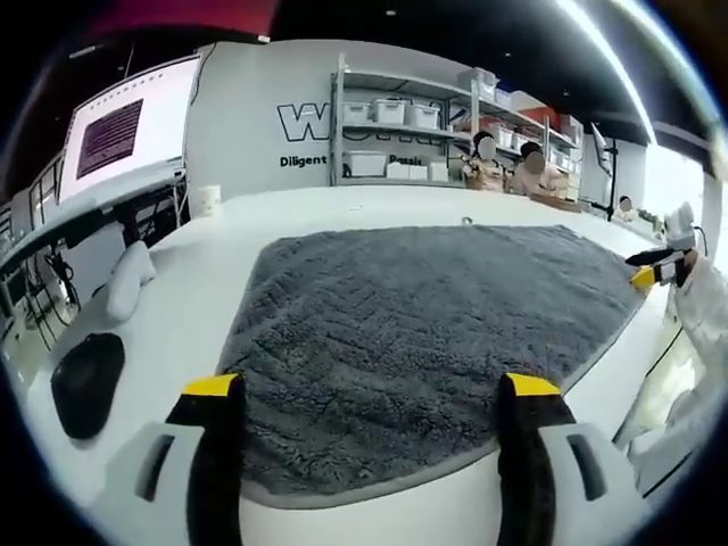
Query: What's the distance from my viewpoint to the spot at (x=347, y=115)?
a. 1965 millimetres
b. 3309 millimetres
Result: a
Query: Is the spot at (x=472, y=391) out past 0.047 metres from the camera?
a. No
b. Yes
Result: b
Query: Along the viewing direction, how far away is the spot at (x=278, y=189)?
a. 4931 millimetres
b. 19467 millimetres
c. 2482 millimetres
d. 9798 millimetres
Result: c
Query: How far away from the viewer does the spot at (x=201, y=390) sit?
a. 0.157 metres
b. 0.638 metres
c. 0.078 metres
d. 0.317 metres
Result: c
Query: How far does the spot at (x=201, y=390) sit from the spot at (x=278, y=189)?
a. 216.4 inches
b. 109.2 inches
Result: b
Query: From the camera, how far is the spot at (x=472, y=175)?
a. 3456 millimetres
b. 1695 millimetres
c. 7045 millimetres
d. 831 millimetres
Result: b
